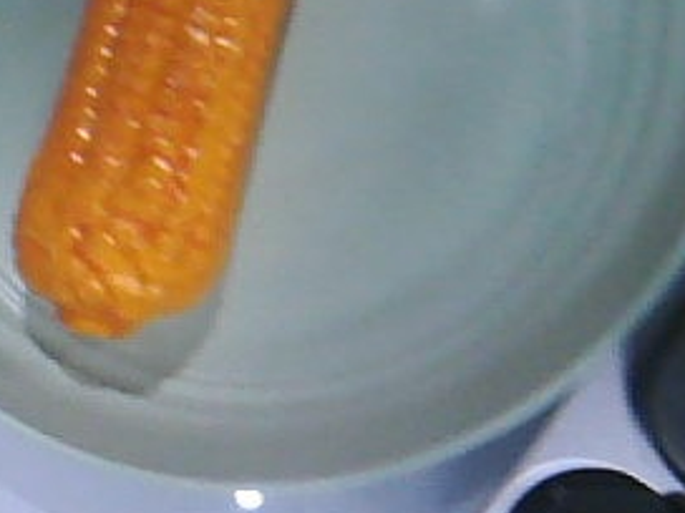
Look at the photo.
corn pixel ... (177, 16)
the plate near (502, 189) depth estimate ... 0.27 metres
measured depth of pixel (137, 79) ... 0.23 metres
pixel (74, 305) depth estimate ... 0.23 metres
